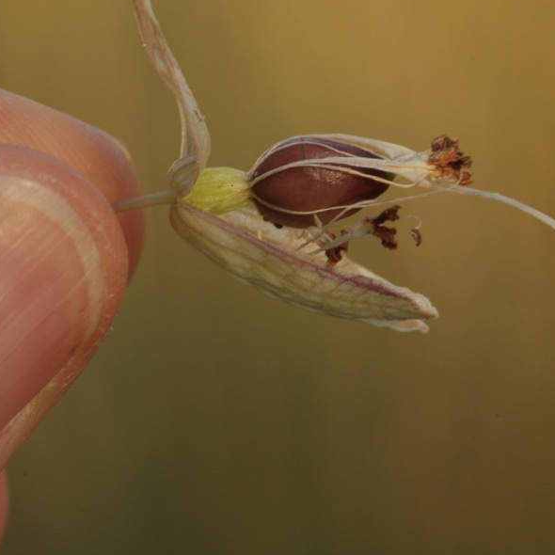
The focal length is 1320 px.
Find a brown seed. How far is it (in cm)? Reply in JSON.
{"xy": [312, 182], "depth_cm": 7.2}
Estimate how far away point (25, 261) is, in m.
0.07
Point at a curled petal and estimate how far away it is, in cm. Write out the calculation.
Location: (297, 269)
Opposite edges: (170, 214), (428, 326)
Span in pixels = sqrt((428 - 170)^2 + (326 - 214)^2) = 281 px
True span: about 1.6 cm
Depth = focal length * true span / span in pixels = 1320 * 1.6 / 281 = 7.5 cm
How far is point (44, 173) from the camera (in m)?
0.07
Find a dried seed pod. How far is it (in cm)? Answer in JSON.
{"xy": [301, 199], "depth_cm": 7.3}
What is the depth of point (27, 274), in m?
0.07
